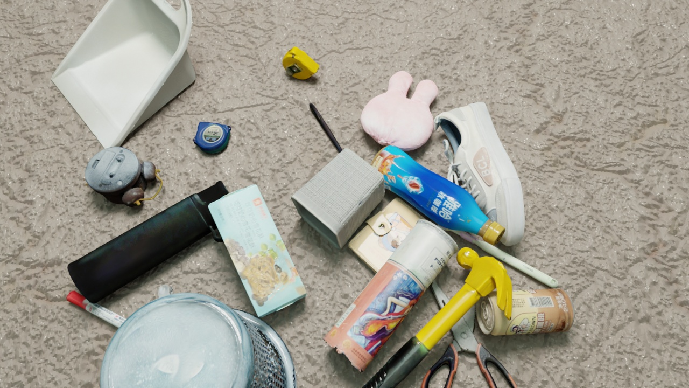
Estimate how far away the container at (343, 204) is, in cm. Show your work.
Opposite edges: (368, 162), (312, 228)
True span across the view ≈ 12.8 cm
Span in pixels = sqrt((368 - 312)^2 + (228 - 162)^2) = 87 px
Focal length ≈ 490 px
Distance from the camera = focal length * true span / span in pixels = 490 * 12.8 / 87 = 72.1 cm
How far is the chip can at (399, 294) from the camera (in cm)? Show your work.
Opposite edges: (444, 230), (343, 354)
True span across the view ≈ 21.8 cm
Span in pixels = sqrt((444 - 343)^2 + (354 - 230)^2) = 160 px
Distance from the camera = focal length * true span / span in pixels = 490 * 21.8 / 160 = 66.8 cm
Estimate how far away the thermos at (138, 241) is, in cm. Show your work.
Opposite edges: (68, 273), (228, 192)
True span across the view ≈ 26.3 cm
Span in pixels = sqrt((228 - 68)^2 + (273 - 192)^2) = 179 px
Distance from the camera = focal length * true span / span in pixels = 490 * 26.3 / 179 = 72.0 cm
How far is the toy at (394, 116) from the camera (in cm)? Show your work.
Opposite edges: (408, 73), (383, 145)
True span across the view ≈ 13.0 cm
Span in pixels = sqrt((408 - 383)^2 + (145 - 73)^2) = 76 px
Distance from the camera = focal length * true span / span in pixels = 490 * 13.0 / 76 = 83.8 cm
